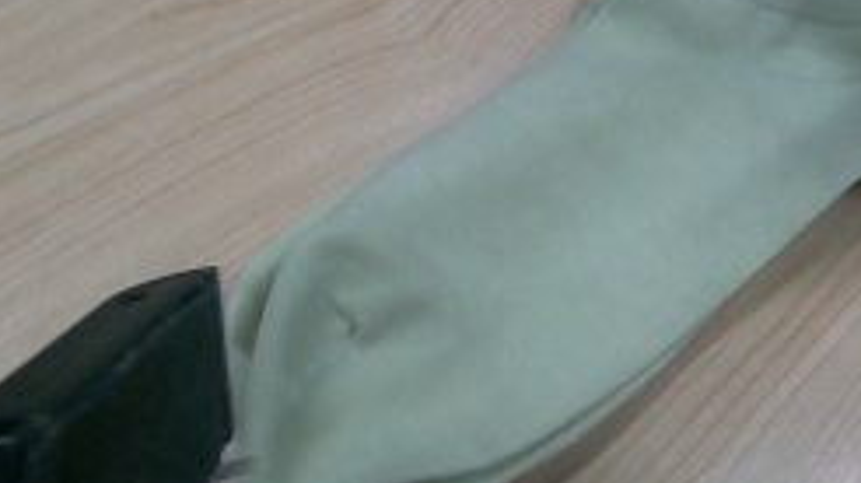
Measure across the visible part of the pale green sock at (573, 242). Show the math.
True size ≈ 7.1 cm
Edges: (477, 111), (662, 362)
Size in the image = √((662 - 477)² + (362 - 111)²) = 312 px
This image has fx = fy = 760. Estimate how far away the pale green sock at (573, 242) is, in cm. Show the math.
Depth = focal length × true size / size in the image = 760 × 7.1 / 312 = 17.3 cm
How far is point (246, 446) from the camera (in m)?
0.133
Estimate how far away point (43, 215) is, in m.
0.168
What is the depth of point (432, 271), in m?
0.157
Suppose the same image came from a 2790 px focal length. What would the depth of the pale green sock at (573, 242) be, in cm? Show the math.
Depth = focal length × true size / size in the image = 2790 × 7.1 / 312 = 63.5 cm
